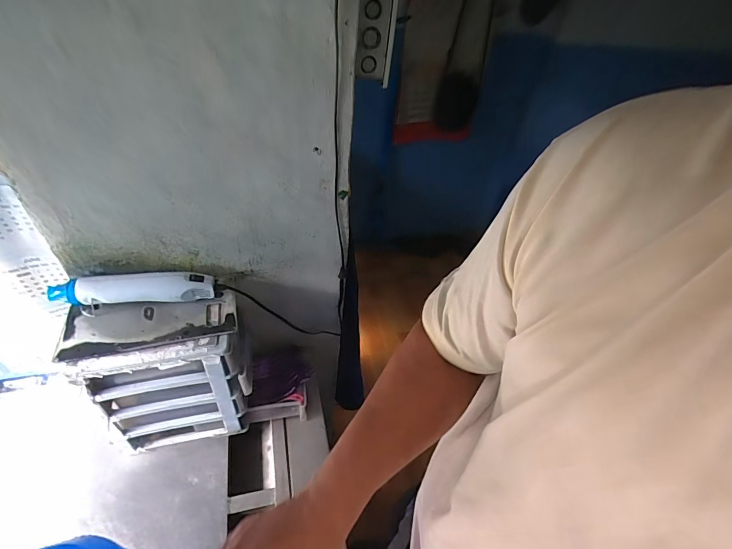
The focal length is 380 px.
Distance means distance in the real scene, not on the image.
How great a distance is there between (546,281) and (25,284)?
76.7 centimetres

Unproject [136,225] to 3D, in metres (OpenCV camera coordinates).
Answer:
(-0.339, -0.073, 0.556)

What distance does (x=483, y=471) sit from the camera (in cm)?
28.4

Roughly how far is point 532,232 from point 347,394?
3.142ft

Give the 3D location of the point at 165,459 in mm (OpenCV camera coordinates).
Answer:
(-363, 334, 682)

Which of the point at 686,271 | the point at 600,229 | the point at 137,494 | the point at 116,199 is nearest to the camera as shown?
the point at 686,271

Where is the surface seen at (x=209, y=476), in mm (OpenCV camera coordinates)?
(-278, 358, 669)

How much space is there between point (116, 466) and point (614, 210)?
2.712 ft

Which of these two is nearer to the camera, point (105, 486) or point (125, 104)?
point (125, 104)

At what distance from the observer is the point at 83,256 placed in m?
0.568

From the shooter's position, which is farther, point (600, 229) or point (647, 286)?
point (600, 229)

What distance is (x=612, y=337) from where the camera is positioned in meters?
0.194

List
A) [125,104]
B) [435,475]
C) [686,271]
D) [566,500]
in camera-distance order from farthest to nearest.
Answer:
[125,104], [435,475], [566,500], [686,271]

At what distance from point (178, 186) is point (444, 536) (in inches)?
20.76

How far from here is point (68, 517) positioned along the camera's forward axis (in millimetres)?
619

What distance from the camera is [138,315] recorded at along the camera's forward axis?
1.943 ft

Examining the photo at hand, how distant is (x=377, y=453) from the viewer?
1.138 feet

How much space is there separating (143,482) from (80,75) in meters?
0.631

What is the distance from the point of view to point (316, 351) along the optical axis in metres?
0.906

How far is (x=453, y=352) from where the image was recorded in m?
0.362

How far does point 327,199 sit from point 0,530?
0.762 m

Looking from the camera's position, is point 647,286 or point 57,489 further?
point 57,489

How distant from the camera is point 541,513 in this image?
24.6 cm
